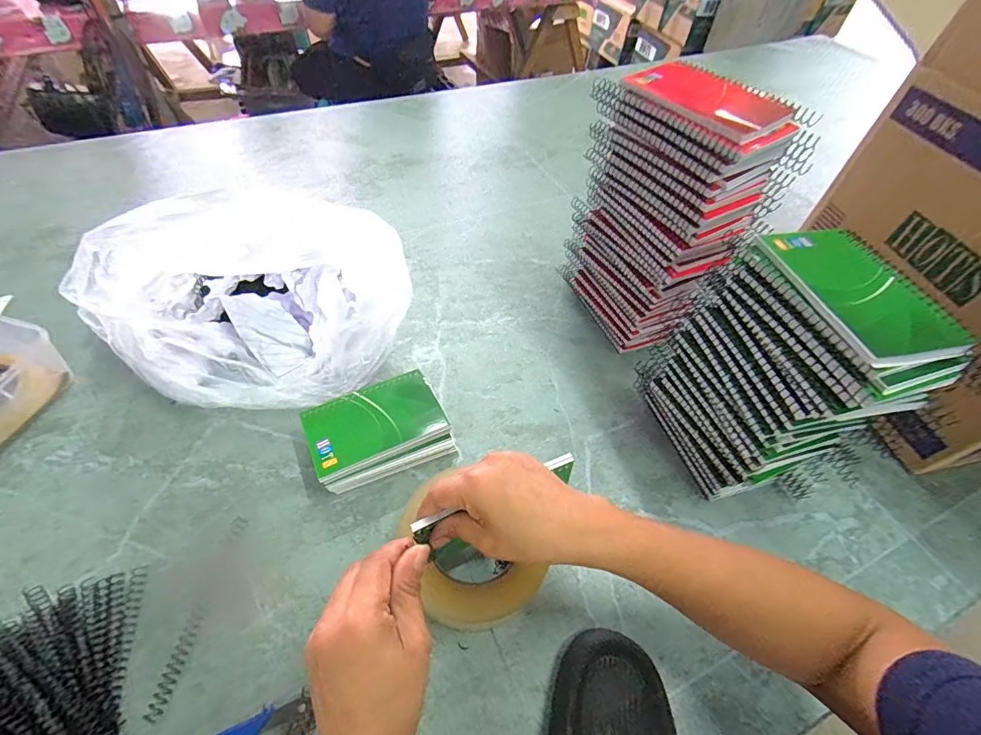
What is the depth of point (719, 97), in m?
0.373
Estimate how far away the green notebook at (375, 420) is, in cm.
44.8
